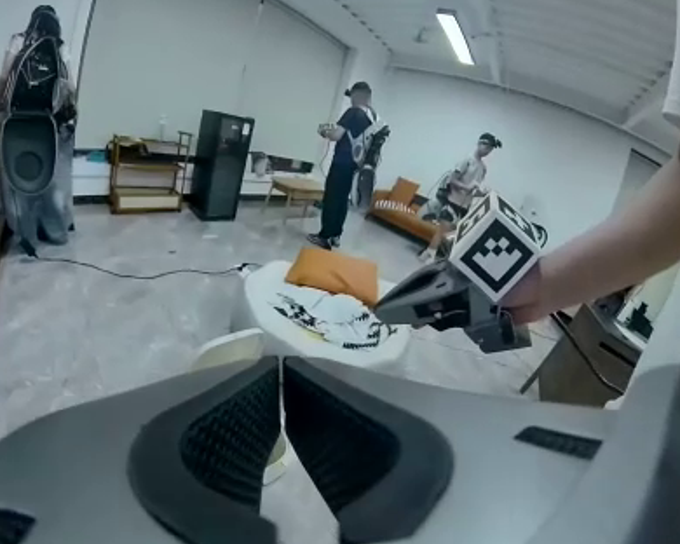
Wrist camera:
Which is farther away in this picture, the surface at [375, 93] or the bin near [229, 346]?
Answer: The surface at [375, 93]
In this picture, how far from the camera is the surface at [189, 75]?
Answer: 1.9 m
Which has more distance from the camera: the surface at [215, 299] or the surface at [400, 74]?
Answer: The surface at [400, 74]
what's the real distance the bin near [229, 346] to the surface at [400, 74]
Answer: 5.1 m
